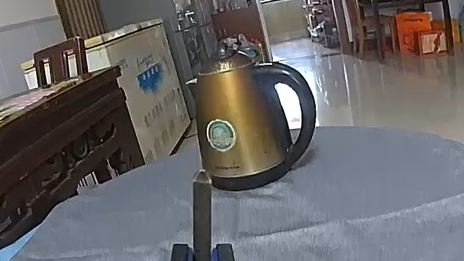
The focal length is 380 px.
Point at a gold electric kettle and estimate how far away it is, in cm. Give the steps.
Pixel: (243, 132)
Endpoints: (255, 64), (255, 187)
Span in the image = 187 - 64 = 123 px
True span ≈ 19.2 cm
Distance from the camera = focal length * true span / span in the image = 380 * 19.2 / 123 = 59.3 cm
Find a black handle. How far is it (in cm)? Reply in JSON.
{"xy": [271, 73], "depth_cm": 57.5}
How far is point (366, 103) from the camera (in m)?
2.497
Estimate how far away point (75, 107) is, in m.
0.866
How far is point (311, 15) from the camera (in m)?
4.422
